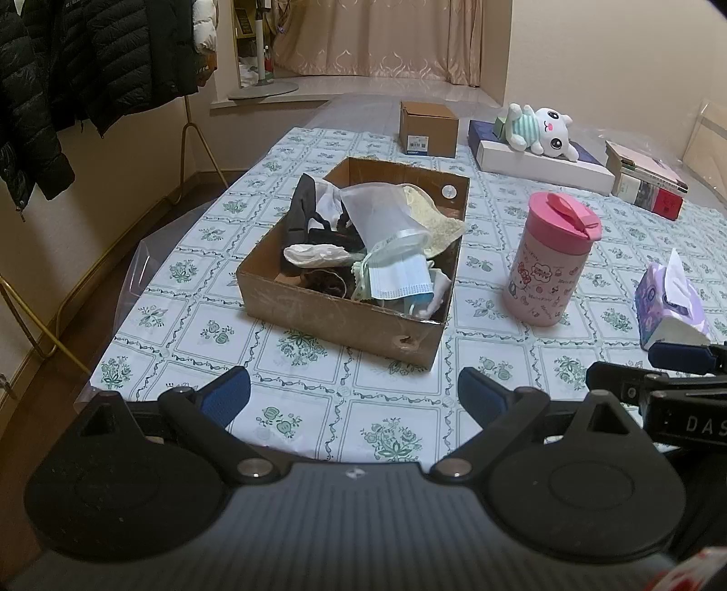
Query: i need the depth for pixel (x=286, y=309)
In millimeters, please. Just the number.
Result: 336
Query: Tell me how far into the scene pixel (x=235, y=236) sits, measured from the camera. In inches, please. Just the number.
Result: 19.2
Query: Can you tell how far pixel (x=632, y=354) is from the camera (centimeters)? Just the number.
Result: 31.4
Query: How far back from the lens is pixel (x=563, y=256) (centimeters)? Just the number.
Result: 30.1
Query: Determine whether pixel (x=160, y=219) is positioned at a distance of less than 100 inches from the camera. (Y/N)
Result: Y
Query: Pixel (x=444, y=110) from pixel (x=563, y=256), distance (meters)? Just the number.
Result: 0.602
